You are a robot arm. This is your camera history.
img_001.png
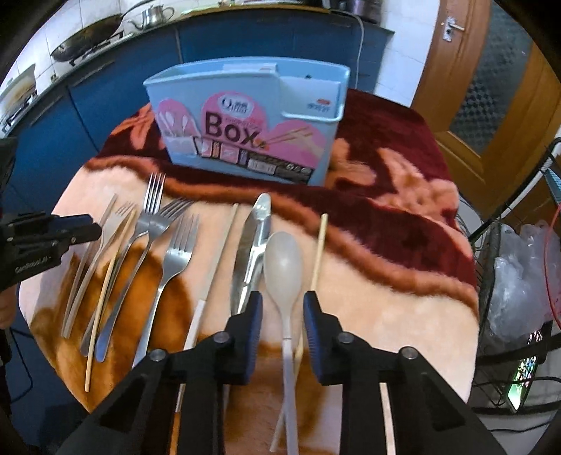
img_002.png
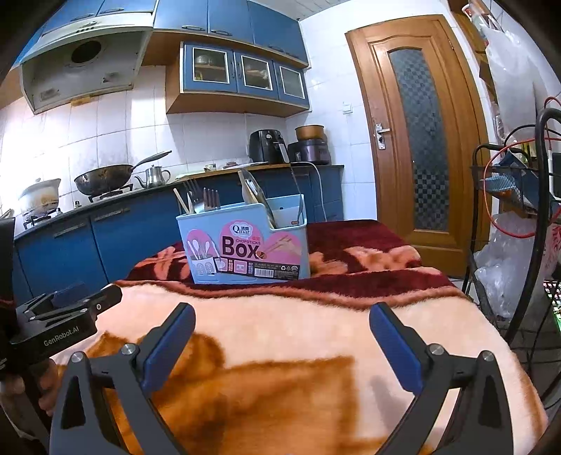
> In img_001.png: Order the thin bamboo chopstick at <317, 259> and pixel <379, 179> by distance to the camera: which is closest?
the thin bamboo chopstick at <317, 259>
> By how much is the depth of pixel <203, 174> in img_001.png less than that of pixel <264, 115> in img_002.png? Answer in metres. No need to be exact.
1.39 meters
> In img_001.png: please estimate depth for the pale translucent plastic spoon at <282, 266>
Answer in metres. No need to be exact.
0.16 meters
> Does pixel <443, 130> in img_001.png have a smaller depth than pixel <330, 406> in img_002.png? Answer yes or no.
no
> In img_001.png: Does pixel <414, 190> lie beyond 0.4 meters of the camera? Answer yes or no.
no
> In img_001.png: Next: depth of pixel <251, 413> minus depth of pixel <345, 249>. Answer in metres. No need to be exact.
-0.06 meters
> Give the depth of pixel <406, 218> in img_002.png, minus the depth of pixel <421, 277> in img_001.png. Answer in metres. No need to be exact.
1.10 meters
